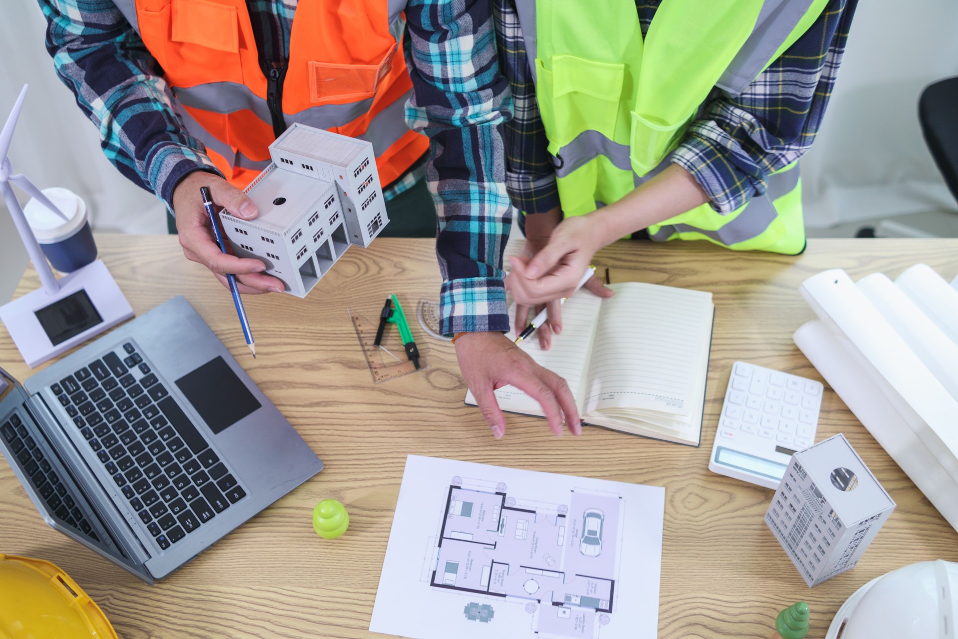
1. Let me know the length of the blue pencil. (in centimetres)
Around 17.6 centimeters, longest side.
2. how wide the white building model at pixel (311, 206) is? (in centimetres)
Best guess: 15.2 centimeters.
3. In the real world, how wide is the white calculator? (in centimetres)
Looks like 9.9 centimeters.
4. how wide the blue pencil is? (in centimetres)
Best guess: 0.6 centimeters.
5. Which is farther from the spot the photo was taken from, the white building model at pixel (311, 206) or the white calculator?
The more distant is the white calculator.
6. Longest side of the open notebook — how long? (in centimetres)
It measures roughly 26.9 centimeters.
